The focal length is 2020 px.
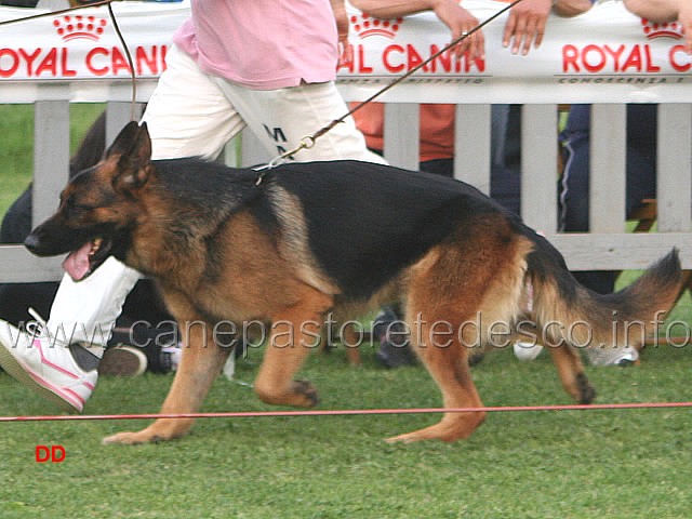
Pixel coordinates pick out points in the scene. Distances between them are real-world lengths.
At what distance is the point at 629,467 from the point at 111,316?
244 centimetres

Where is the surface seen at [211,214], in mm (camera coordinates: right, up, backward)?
(-438, 146, -6562)

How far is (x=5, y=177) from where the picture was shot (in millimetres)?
22641

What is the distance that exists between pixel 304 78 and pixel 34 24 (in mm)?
2117

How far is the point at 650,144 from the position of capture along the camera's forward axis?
9.71 meters

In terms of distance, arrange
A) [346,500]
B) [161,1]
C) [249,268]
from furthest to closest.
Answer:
[161,1] → [249,268] → [346,500]

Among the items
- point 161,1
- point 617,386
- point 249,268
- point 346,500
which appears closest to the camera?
point 346,500

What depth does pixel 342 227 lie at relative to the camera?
670 centimetres

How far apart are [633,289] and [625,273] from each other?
7391 millimetres

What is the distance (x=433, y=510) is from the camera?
5215mm

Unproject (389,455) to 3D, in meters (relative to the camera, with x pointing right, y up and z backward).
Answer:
(0.14, -0.61, -6.27)

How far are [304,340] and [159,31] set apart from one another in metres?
2.77

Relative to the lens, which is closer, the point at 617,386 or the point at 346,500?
the point at 346,500

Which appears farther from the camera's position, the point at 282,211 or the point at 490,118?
the point at 490,118

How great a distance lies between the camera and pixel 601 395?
797cm

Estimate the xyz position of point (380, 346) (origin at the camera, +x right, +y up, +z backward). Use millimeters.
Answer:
(161, -412, -9547)

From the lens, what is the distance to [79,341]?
7520 mm

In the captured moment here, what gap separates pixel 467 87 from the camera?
355 inches

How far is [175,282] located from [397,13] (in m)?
2.61

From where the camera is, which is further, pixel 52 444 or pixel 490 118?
pixel 490 118

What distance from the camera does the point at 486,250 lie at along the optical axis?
6.59 meters

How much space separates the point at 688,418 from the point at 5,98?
3.47 metres

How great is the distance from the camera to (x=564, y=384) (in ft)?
24.0
